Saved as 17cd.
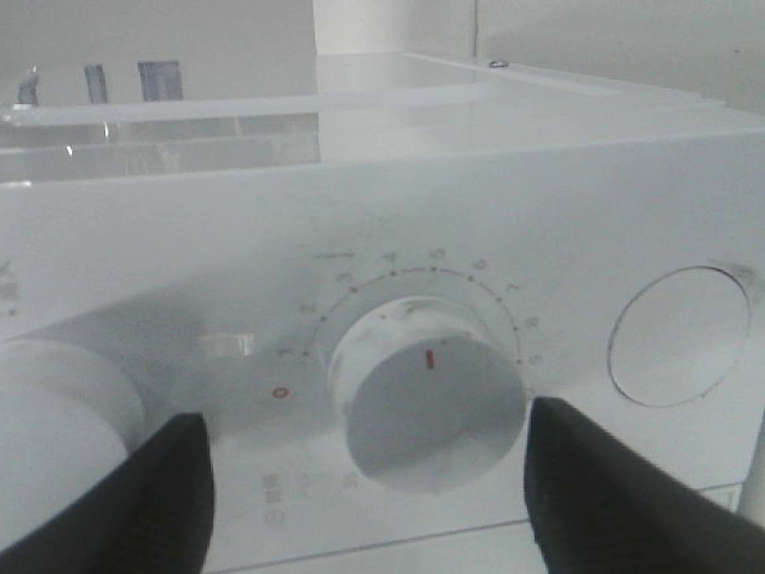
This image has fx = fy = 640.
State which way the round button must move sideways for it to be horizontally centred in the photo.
left
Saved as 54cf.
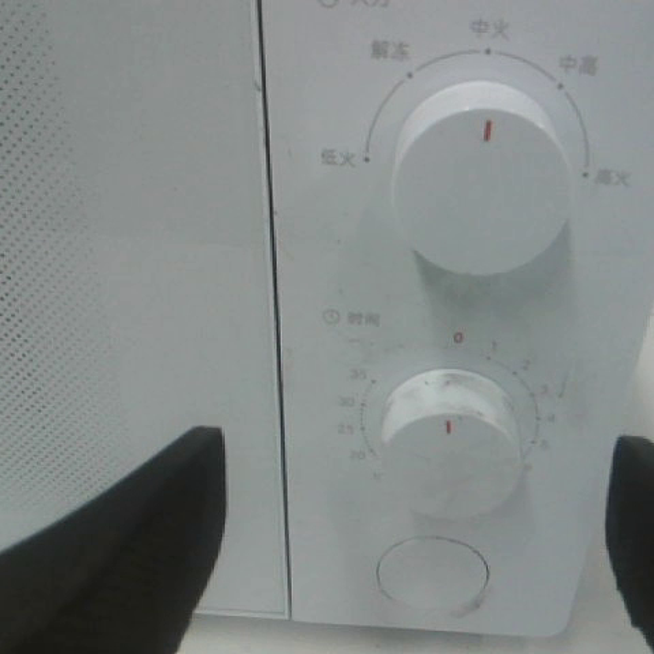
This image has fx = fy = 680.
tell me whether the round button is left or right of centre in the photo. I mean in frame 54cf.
right
